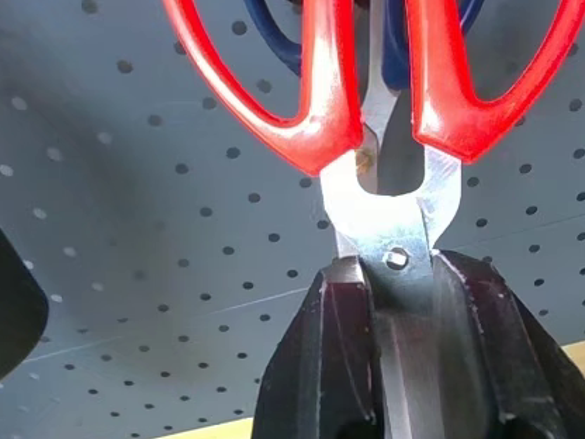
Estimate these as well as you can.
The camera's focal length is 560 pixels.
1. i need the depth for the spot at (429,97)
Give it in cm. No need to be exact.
Roughly 9cm
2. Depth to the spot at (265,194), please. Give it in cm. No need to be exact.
Roughly 26cm
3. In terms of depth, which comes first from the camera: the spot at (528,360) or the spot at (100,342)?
The spot at (528,360)
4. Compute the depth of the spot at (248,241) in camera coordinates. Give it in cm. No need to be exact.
Roughly 28cm
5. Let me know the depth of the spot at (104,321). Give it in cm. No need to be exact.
Roughly 32cm
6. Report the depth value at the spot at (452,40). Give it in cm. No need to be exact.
Roughly 9cm
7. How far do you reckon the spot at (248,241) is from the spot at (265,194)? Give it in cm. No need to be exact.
Roughly 3cm
